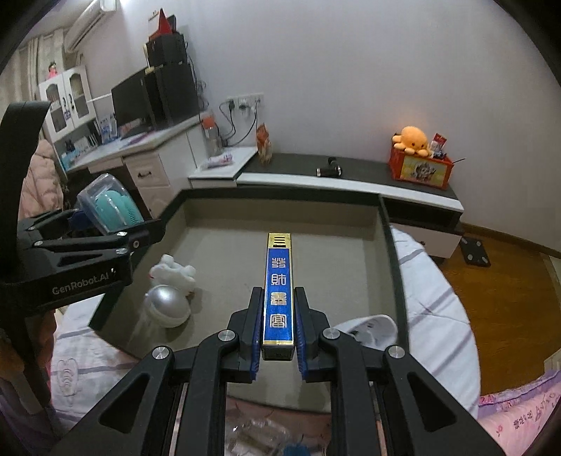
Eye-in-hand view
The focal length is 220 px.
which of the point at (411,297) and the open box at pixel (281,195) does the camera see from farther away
The open box at pixel (281,195).
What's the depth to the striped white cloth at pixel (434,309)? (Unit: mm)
178mm.
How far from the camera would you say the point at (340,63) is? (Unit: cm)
80.1cm.
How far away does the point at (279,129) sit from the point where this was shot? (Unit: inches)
46.1in.
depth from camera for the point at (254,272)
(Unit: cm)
24.5cm.
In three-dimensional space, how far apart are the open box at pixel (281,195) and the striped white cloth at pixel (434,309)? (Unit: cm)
23.3cm.
